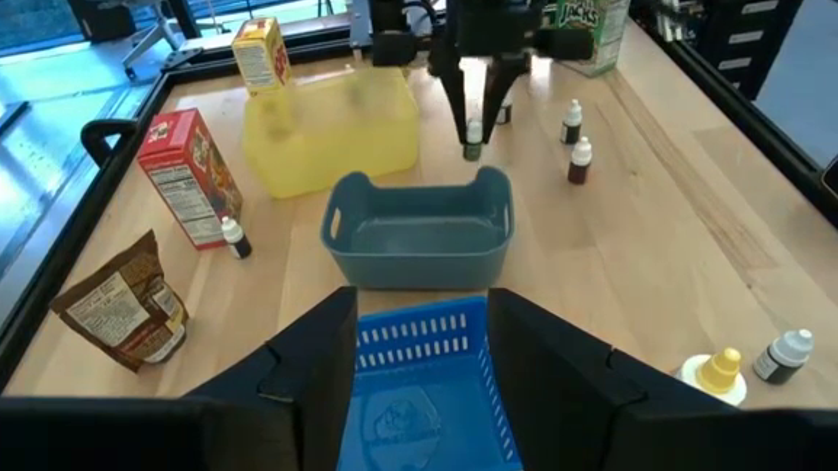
[request] How far is the blue tray at (426, 431) located from the brown packet at (122, 308) (mm)? Leave out the unit.
[reply] 242
[request] If you measured the red carton at (180, 160) with a tape, what would you get along its longest side (mm)? Leave out the unit.
[reply] 134
[request] Range to the brown packet at (122, 308) (mm)? Leave out the unit.
[reply] 354
[request] What's the distance between the small bottle at (784, 356) and the red carton at (180, 160) (mm)? Leave out the unit.
[reply] 461
[request] What is the depth value of the red carton at (180, 160) (mm)? Leave out the unit.
[reply] 406
